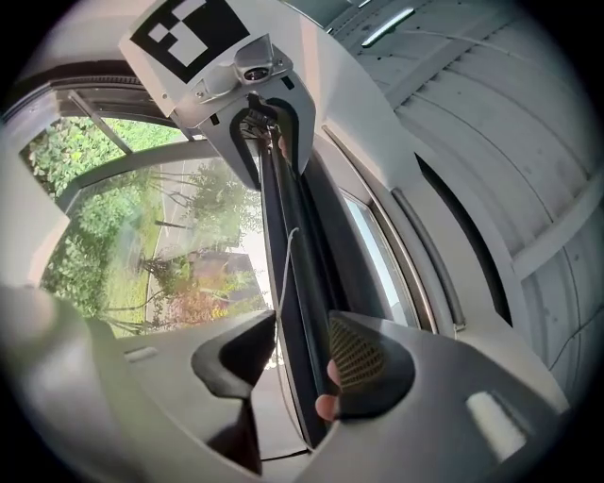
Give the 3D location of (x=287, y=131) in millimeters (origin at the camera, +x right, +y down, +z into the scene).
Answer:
(-14, -116, 129)

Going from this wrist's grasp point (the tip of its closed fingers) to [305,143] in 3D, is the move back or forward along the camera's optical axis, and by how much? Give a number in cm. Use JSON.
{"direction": "forward", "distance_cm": 2.5}

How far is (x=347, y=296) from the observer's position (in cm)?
12.4

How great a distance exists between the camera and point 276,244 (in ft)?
0.480

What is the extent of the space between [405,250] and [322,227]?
130 millimetres

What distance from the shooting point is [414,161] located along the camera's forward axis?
0.527m

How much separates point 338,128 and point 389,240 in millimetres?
577

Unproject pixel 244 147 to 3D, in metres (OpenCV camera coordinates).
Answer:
(-0.056, -0.095, 0.125)

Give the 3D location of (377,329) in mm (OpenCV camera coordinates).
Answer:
(40, 46, 63)

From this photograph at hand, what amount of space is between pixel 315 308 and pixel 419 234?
0.717m

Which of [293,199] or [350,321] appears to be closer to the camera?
[350,321]

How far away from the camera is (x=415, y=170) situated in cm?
57.6

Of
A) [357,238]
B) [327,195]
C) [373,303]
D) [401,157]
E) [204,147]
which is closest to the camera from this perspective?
[373,303]

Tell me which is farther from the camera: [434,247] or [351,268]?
[434,247]

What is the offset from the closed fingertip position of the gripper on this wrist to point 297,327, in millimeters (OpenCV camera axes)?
(4, 22, 8)

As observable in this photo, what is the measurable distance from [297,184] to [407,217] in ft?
2.275

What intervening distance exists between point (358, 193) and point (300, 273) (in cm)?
67.9

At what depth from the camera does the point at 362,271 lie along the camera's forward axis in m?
0.128

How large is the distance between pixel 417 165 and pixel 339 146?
0.562 metres

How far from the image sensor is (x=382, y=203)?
0.214 m

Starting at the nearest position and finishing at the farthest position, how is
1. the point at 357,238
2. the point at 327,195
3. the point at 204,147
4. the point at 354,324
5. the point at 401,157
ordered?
the point at 354,324 → the point at 357,238 → the point at 327,195 → the point at 204,147 → the point at 401,157

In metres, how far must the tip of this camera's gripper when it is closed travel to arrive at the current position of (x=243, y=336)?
0.051

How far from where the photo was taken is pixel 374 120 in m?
0.353

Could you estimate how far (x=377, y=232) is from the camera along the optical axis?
731mm

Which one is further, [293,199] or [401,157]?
[401,157]

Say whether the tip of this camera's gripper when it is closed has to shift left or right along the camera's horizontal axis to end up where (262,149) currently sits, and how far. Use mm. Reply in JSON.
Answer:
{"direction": "left", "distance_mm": 87}

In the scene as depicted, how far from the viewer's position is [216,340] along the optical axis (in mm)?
50
